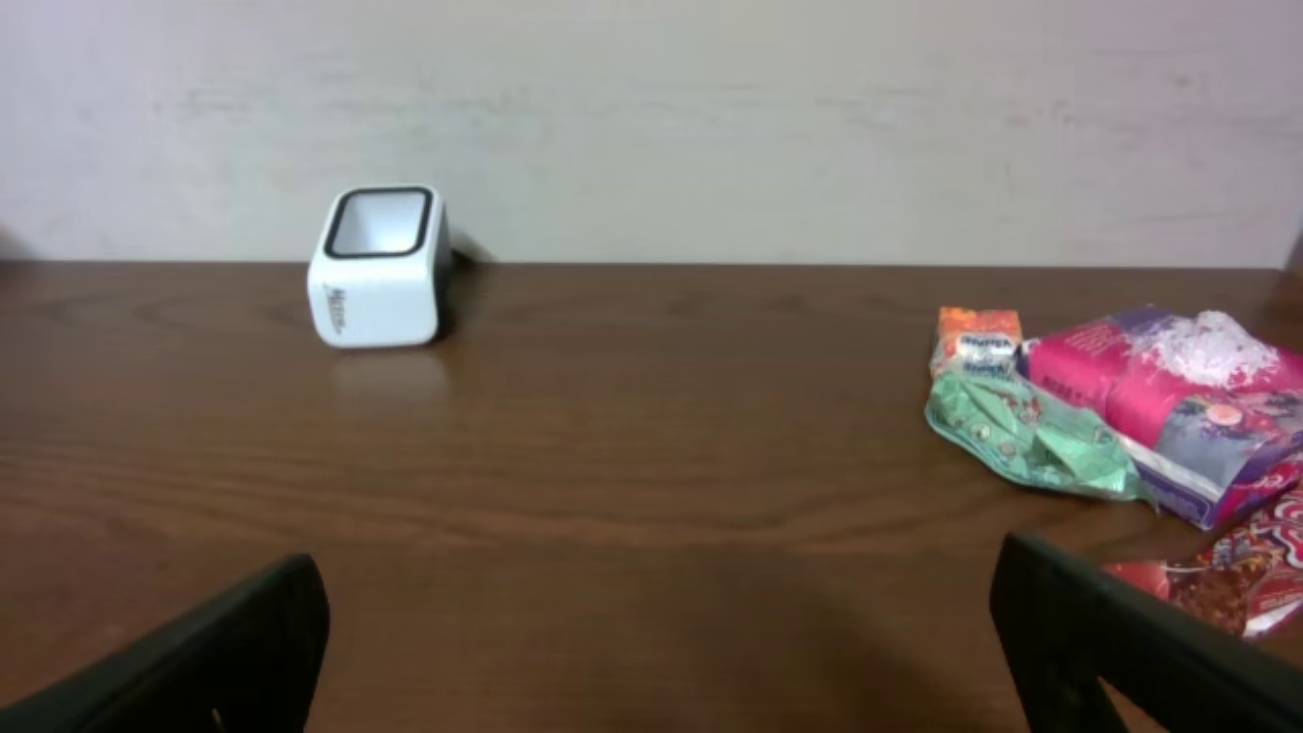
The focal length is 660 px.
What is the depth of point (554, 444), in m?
0.392
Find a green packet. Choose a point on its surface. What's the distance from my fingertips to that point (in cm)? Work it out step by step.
Where the fingertips would meet: pixel (643, 606), depth ≈ 9.5 cm
Green packet: pixel (1043, 440), depth ≈ 32.6 cm
Ahead = object depth - fingertip depth = 32.6 - 9.5 = 23.1 cm
Right of the fingertips ≈ 19.8 cm
Down from the fingertips ≈ 0.4 cm
Distance = √(ahead² + right² + down²) = √(23.1² + 19.8² + 0.4²) = 30.4 cm
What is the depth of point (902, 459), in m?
0.378
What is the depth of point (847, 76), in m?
0.532
